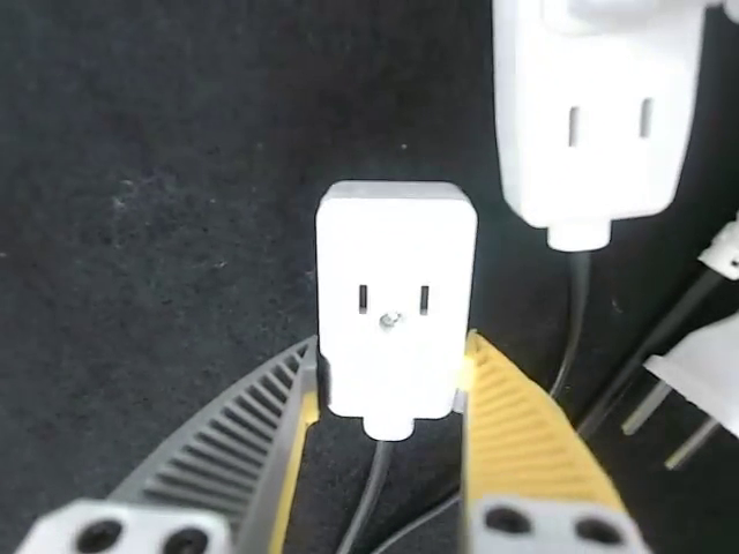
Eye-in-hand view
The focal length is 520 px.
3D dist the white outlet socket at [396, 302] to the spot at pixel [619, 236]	4.9 cm
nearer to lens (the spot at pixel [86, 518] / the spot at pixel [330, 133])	the spot at pixel [86, 518]
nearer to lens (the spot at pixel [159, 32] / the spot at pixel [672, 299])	the spot at pixel [159, 32]
